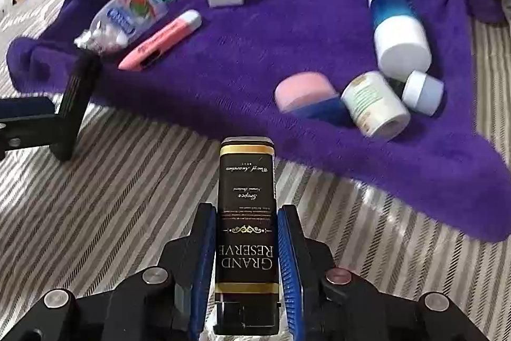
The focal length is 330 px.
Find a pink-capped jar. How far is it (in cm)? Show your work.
Location: (305, 93)
Endpoints: (276, 87), (342, 102)
Span in pixels = sqrt((342 - 276)^2 + (102 - 87)^2) = 68 px
Actual span: about 3.9 cm
Depth = focal length * actual span / span in pixels = 330 * 3.9 / 68 = 18.9 cm
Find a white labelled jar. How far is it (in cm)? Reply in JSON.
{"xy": [374, 103], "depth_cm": 16.1}
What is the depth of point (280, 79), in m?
0.21
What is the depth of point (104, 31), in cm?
23.3
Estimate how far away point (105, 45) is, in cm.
23.6
